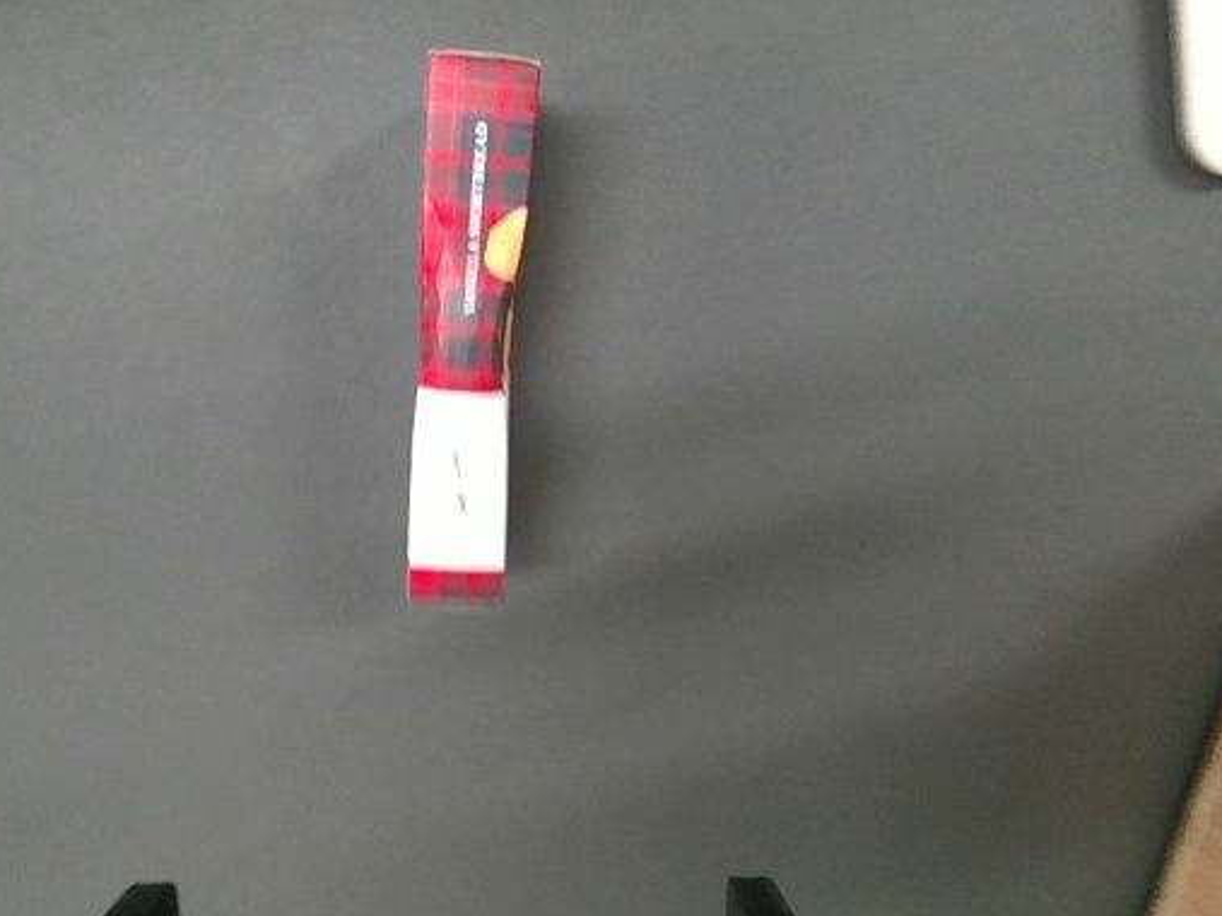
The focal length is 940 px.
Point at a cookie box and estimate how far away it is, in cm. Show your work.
Location: (466, 331)
Edge pixels: (462, 596), (485, 54)
Span in the image = sqrt((485 - 462)^2 + (596 - 54)^2) = 542 px
Real span ≈ 20.6 cm
Distance from the camera = focal length * real span / span in the image = 940 * 20.6 / 542 = 35.7 cm
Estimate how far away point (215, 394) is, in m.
0.466
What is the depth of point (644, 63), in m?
0.424
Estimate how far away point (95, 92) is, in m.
0.417
